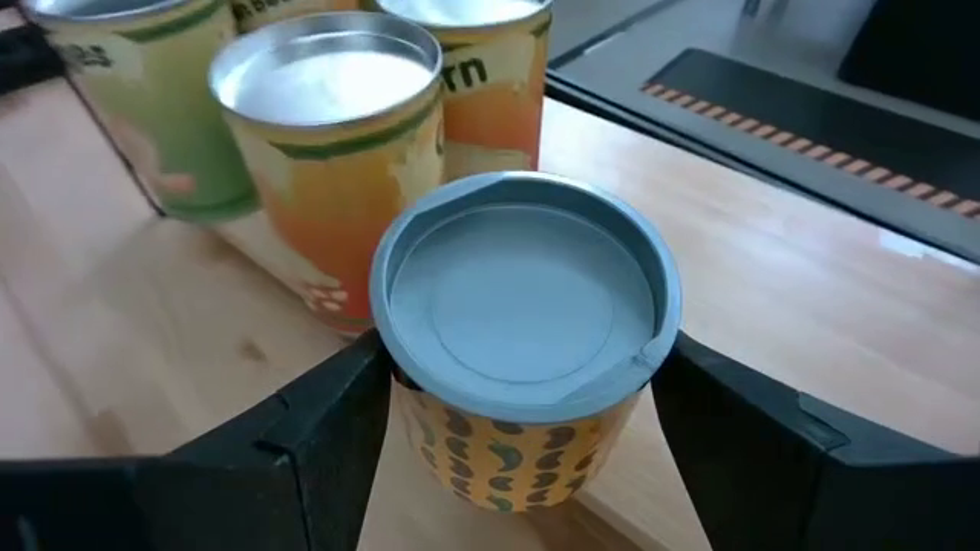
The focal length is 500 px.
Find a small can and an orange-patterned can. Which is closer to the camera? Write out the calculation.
Small can: at (317, 161), depth ≈ 12.9 cm
Orange-patterned can: at (492, 31), depth ≈ 15.6 cm
Depths: 12.9 < 15.6
Answer: small can
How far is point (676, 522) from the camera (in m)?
0.16
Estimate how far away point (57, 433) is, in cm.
23.7
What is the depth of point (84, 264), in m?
0.31
